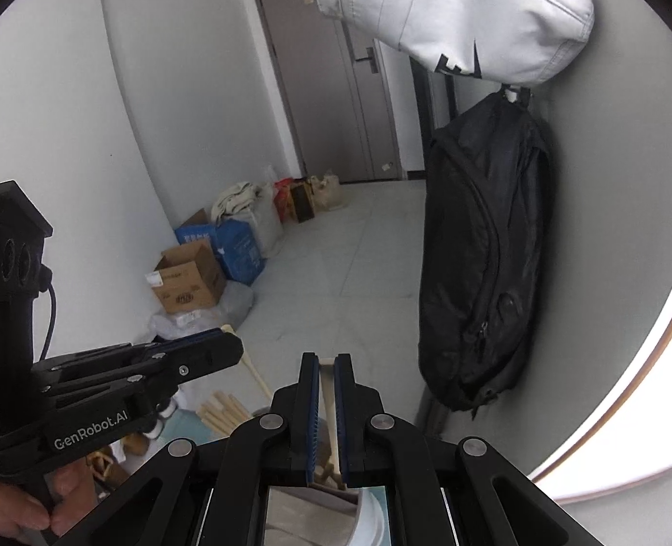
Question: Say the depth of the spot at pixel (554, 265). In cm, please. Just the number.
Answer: 26.4

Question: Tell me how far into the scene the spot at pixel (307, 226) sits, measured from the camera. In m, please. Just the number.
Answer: 1.823

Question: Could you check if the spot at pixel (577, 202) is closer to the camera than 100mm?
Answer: no

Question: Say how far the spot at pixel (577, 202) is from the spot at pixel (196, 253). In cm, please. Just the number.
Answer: 112.2

